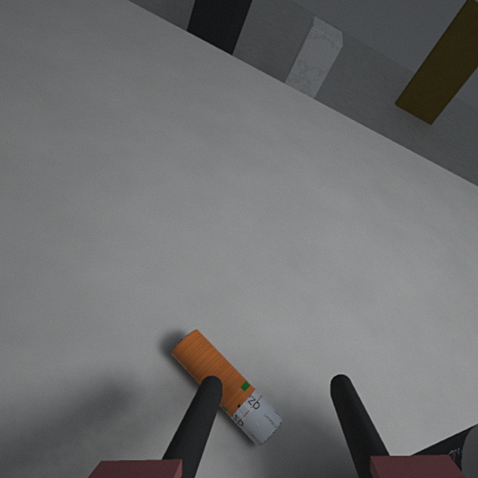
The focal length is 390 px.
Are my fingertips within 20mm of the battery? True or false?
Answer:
False.
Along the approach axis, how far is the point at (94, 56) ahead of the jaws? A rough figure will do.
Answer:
The point at (94, 56): 225mm.
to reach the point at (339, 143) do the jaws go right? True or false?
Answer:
True.
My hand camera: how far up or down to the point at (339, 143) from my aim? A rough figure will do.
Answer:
The point at (339, 143) is 180mm up.
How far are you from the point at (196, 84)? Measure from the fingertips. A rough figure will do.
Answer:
It measures 370mm.
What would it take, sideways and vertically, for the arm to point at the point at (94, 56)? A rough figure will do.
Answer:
174mm to the left and 233mm up.
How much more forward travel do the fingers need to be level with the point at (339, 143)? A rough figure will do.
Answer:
338mm or so.
